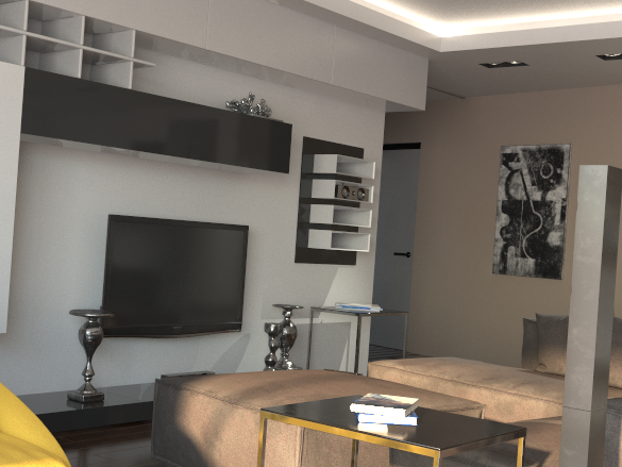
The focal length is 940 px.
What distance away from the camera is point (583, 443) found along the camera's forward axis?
217 centimetres

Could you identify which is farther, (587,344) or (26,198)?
(26,198)

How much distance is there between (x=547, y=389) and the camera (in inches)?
174

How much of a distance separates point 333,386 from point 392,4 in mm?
3345

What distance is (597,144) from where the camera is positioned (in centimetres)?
771

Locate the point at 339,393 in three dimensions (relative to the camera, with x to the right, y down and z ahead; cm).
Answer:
(12, 65, 383)

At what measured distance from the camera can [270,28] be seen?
583 cm

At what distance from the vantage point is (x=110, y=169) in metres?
5.44

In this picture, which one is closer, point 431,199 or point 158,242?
point 158,242

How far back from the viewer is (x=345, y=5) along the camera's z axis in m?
6.04

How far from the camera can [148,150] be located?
5.16m

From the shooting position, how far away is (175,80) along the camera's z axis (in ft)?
19.0

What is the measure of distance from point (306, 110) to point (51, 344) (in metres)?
2.53

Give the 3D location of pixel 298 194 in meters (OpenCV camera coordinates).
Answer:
(-0.09, -0.28, 6.68)

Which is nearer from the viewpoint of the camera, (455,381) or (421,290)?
(455,381)

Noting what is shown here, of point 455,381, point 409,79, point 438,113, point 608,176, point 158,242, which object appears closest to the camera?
point 608,176

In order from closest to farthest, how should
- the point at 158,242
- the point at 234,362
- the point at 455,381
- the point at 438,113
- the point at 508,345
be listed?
1. the point at 455,381
2. the point at 158,242
3. the point at 234,362
4. the point at 508,345
5. the point at 438,113

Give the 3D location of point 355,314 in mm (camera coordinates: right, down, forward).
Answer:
(312, 561, 6484)

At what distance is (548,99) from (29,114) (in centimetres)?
496

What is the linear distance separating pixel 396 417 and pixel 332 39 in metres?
4.18

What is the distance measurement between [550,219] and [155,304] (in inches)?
153

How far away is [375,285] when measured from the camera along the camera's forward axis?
9.72m

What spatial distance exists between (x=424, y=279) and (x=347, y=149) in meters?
2.48
